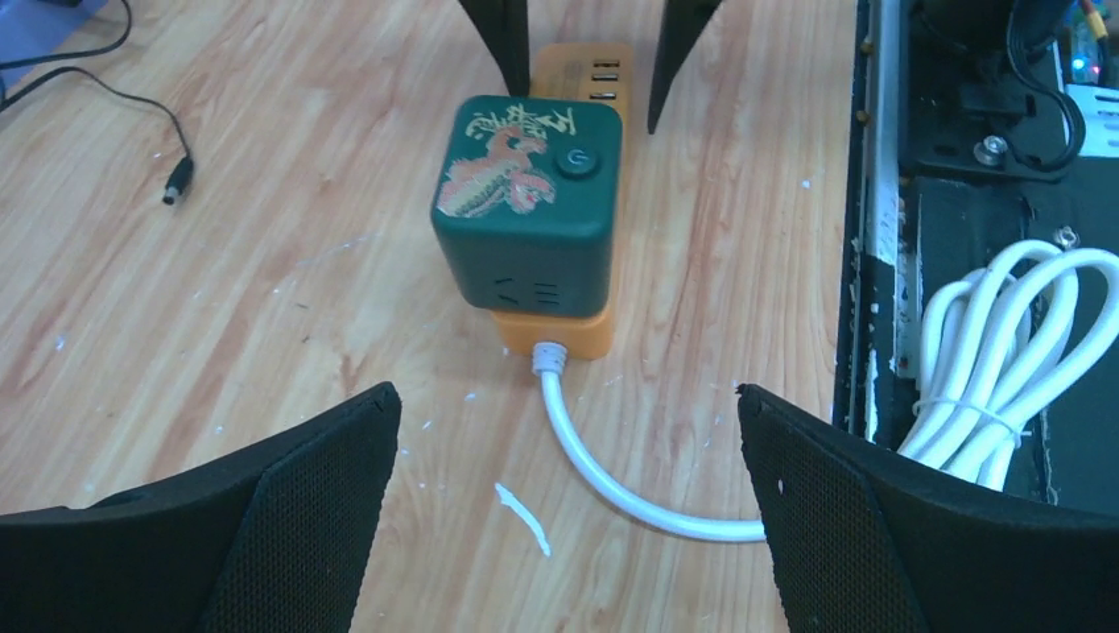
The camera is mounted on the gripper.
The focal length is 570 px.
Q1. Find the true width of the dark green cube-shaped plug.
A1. 5.5 centimeters

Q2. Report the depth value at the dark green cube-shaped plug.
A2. 17.0 centimeters

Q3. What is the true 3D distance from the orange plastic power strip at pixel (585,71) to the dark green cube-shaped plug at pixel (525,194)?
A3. 15.9 centimeters

